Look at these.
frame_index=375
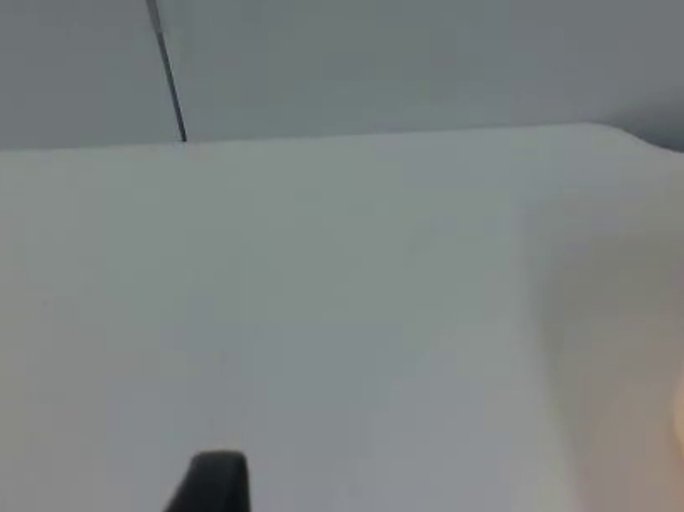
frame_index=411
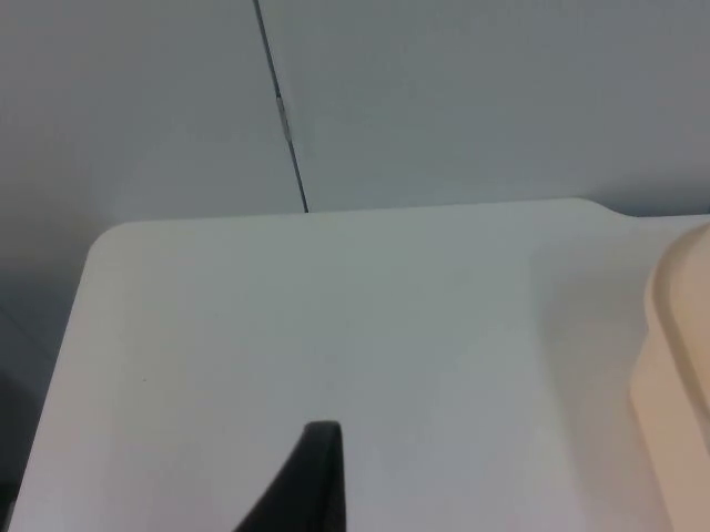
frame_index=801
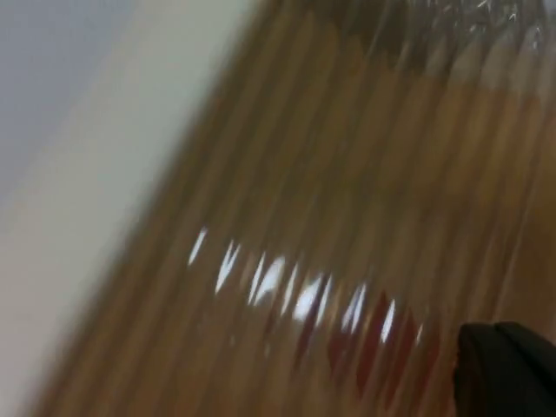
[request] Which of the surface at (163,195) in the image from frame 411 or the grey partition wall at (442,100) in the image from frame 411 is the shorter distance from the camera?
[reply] That would be the grey partition wall at (442,100) in the image from frame 411.
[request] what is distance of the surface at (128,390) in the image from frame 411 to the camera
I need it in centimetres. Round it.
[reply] About 58 cm.
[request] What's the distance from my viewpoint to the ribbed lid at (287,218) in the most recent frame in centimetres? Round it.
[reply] Roughly 39 cm from the viewpoint.
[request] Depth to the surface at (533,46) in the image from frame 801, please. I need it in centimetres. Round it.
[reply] About 38 cm from the camera.
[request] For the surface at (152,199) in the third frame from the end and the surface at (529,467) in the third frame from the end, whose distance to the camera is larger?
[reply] The surface at (152,199) in the third frame from the end is further away.
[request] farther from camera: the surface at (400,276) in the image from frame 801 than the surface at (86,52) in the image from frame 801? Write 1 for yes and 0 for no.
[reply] 0
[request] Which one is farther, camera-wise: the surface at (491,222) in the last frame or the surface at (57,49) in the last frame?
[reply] The surface at (57,49) in the last frame.
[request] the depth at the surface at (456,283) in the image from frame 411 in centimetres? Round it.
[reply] Roughly 63 cm from the viewpoint.
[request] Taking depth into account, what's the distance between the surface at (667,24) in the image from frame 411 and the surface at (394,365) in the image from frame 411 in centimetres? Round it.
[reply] They're about 34 cm apart.
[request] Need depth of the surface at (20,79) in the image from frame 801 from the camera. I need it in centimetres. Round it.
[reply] Somewhere near 39 cm.
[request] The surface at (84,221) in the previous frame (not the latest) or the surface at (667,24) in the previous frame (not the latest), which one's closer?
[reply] The surface at (667,24) in the previous frame (not the latest) is closer to the camera.
